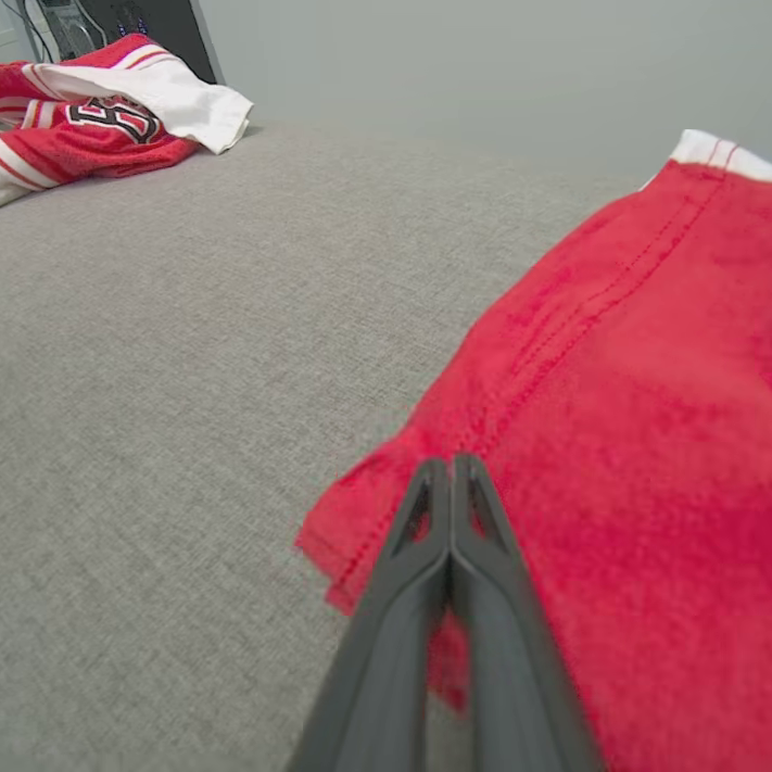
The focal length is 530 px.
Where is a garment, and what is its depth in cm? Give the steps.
Pixel: (97, 116)
Endpoints: (18, 62), (54, 186)
Span in pixels = sqrt((54 - 18)^2 + (186 - 62)^2) = 129 px
Actual span ≈ 7.8 cm
Distance = focal length * actual span / span in pixels = 530 * 7.8 / 129 = 32.0 cm
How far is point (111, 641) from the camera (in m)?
0.123
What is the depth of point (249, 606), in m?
0.123
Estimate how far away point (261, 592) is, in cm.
12.5
